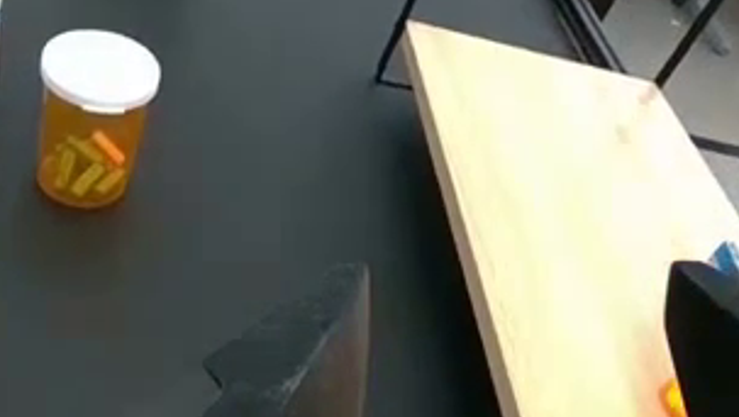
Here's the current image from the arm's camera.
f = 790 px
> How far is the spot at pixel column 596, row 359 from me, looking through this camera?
334mm
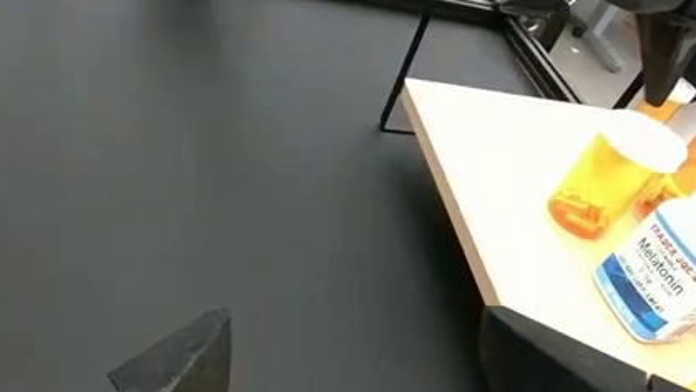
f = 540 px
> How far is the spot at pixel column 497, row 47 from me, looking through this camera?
615mm
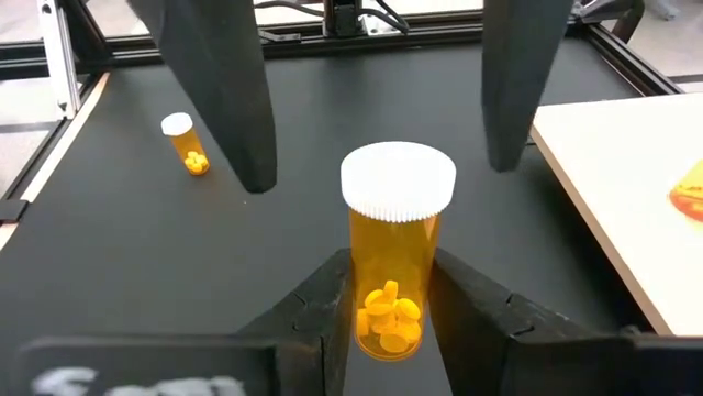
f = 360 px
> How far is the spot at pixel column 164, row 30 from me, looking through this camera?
69mm
